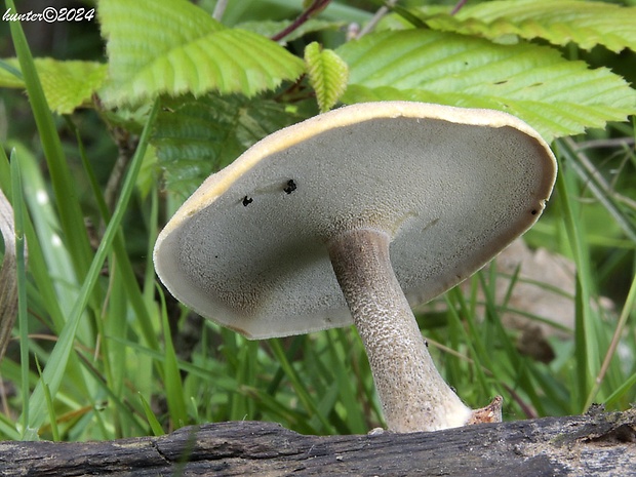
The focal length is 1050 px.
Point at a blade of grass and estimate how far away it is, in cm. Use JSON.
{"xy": [86, 287], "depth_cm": 18.4}
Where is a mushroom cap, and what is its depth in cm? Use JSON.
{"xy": [342, 191], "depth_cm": 18.2}
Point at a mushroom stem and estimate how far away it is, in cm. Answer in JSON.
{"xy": [393, 338], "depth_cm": 18.0}
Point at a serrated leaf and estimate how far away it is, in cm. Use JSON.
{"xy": [210, 133], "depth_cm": 20.5}
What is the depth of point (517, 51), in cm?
20.0
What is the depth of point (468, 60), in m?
0.200
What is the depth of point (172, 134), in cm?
20.2
